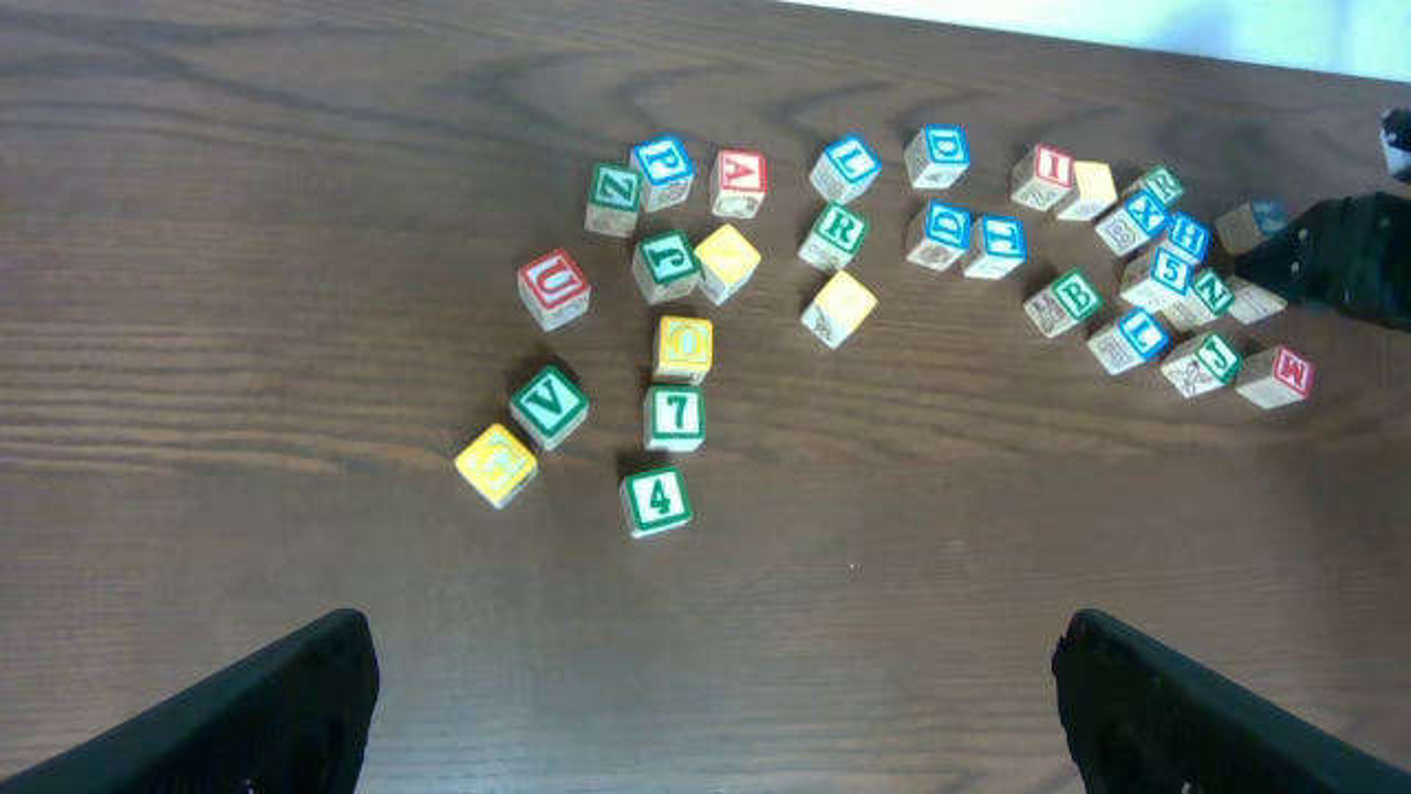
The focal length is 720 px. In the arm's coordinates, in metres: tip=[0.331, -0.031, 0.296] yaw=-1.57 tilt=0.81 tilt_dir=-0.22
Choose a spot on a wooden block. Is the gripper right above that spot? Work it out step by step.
Wooden block: at (497, 464)
Where the gripper would land: (576, 642)
Gap right in the picture: about -0.048 m
Gap up in the picture: about 0.085 m
Picture right, in the arm's axes = (cos(yaw), sin(yaw)) = (cos(-1.57), sin(-1.57)) = (0.001, -1.000)
Picture up, in the arm's axes = (-sin(yaw), cos(yaw)) = (1.000, 0.001)
Move = gap right * picture right + gap up * picture up = -0.048 * (0.001, -1.000) + 0.085 * (1.000, 0.001) = (0.085, 0.048) m
New position = tip + move = (0.331, -0.031) + (0.085, 0.048) = (0.416, 0.017) m
Length of the move = sqrt(0.085^2 + 0.048^2) = 0.098 m
Lined up (within 0.02 m)? 0.098 >= 0.02, so no
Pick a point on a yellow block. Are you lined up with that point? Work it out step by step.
Yellow block: at (684, 331)
Where the gripper would land: (576, 642)
Gap right in the picture: about 0.046 m
Gap up in the picture: about 0.167 m
Picture right, in the arm's axes = (cos(yaw), sin(yaw)) = (cos(-1.57), sin(-1.57)) = (0.001, -1.000)
Picture up, in the arm's axes = (-sin(yaw), cos(yaw)) = (1.000, 0.001)
Move = gap right * picture right + gap up * picture up = 0.046 * (0.001, -1.000) + 0.167 * (1.000, 0.001) = (0.167, -0.046) m
New position = tip + move = (0.331, -0.031) + (0.167, -0.046) = (0.498, -0.077) m
Length of the move = sqrt(0.167^2 + (-0.046)^2) = 0.173 m
Lined up (within 0.02 m)? 0.173 >= 0.02, so no
